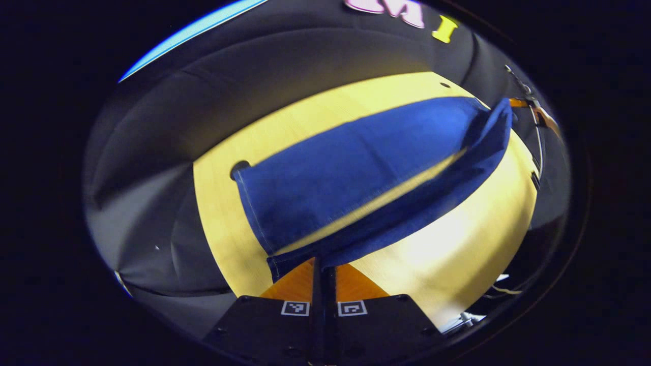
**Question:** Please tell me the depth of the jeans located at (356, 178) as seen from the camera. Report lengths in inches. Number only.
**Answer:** 8.8

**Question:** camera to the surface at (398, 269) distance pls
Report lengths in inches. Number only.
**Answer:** 7.0

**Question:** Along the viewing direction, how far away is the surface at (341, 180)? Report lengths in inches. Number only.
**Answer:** 8.9

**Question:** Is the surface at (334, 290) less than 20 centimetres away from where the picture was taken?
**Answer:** Yes.

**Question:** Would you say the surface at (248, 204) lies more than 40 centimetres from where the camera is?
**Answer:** No.

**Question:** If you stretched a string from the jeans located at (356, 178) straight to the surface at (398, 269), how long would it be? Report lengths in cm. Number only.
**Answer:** 15.9

